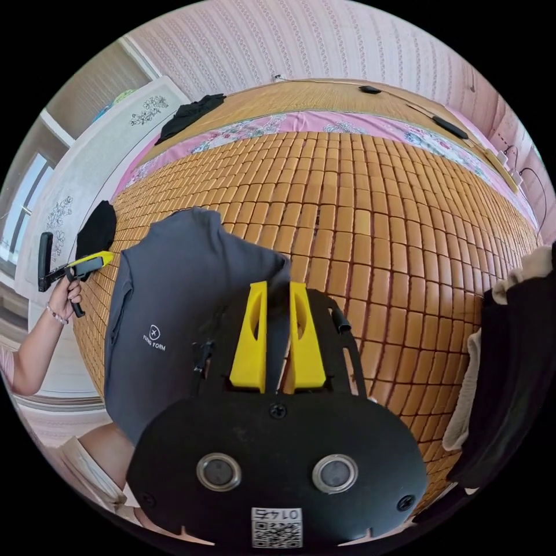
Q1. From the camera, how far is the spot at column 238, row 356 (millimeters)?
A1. Roughly 67 mm.

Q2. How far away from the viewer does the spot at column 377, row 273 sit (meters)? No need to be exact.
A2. Roughly 0.15 m.

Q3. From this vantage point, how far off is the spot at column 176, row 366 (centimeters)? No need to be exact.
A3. Roughly 18 cm.

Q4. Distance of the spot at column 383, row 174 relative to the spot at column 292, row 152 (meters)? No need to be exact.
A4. Roughly 0.16 m.

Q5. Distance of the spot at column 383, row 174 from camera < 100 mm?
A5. No.

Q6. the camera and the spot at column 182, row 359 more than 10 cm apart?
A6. Yes.

